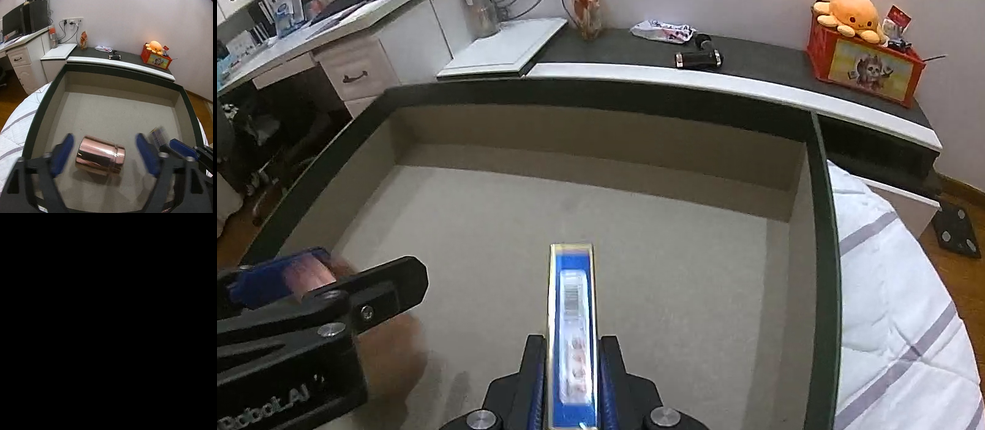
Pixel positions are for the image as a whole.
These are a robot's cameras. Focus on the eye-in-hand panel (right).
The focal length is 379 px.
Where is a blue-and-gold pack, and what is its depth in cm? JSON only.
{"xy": [574, 325], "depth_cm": 10.9}
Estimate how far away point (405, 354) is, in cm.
16.7
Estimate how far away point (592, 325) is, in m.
0.109
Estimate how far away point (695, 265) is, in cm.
17.4
